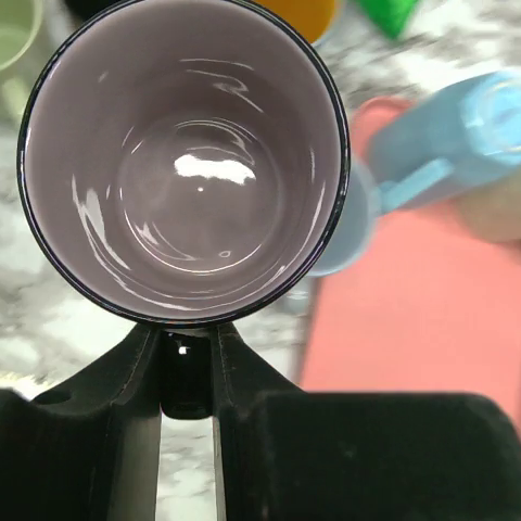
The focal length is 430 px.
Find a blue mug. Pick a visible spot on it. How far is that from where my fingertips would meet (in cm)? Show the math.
Where the fingertips would meet: pixel (188, 319), depth: about 14.9 cm
Blue mug: pixel (478, 129), depth: about 26.8 cm
Ahead = object depth - fingertip depth = 26.8 - 14.9 = 11.9 cm
Right of the fingertips: about 17.9 cm
Down from the fingertips: about -10.5 cm
Total distance = sqrt(ahead^2 + right^2 + down^2) = sqrt(11.9^2 + 17.9^2 + (-10.5)^2) = 23.9 cm
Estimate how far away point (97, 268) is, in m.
0.121
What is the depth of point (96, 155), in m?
0.133
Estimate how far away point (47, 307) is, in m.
0.329
